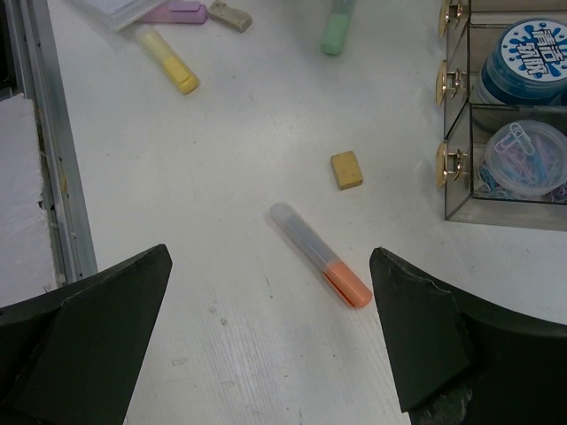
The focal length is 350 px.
Input: Scanning the photo bottom row first and moving up, which gets encountered earlier, the tan eraser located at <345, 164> or the blue-lidded jar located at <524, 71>?
Output: The tan eraser
Input: Suppose the blue-lidded jar leans over sideways onto the tan eraser. Which side of the blue-lidded jar should be propped, right or left, camera's view?
Output: Left
Input: If sunlight bounced off a mirror at the blue-lidded jar and landed on the orange-capped highlighter located at <341, 278>, which way in the frame would the reflected light travel, right or left?
Output: Left
Input: On a round trip from its current spot to the tan eraser and back, does the gripper's outbound leg head left in the camera view?
Output: No
